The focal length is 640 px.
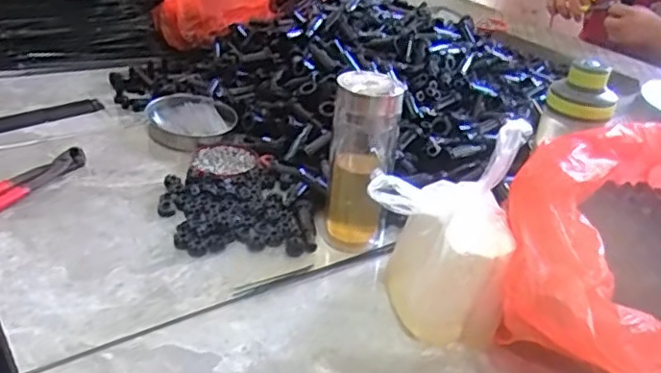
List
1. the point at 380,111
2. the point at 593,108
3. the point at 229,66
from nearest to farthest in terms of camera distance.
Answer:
the point at 380,111
the point at 593,108
the point at 229,66

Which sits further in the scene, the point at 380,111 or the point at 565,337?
the point at 380,111

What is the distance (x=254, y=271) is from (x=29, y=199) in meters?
0.268

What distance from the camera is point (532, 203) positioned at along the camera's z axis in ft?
1.758

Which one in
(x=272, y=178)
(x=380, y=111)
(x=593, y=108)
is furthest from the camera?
(x=272, y=178)

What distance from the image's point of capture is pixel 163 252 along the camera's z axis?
0.643m

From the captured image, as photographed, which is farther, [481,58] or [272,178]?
[481,58]

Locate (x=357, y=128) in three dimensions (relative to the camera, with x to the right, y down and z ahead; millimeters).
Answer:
(27, -57, 628)

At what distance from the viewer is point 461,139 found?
0.818 m

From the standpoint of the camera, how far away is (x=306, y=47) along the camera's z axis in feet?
3.224

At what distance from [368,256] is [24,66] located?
682mm

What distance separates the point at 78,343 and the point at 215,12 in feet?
2.266

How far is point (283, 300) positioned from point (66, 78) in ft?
2.034

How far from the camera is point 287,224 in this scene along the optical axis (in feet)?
2.245

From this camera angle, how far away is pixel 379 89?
1.991ft

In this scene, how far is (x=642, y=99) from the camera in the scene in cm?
112.5

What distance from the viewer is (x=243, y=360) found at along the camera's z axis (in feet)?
1.724

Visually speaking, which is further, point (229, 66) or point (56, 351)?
point (229, 66)

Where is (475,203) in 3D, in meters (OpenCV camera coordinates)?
(0.123, 0.014, 0.546)

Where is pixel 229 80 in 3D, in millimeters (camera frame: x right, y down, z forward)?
(-148, -155, 937)

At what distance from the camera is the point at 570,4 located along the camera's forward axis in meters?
1.455

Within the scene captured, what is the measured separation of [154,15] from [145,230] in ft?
2.024

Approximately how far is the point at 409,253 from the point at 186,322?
0.669ft
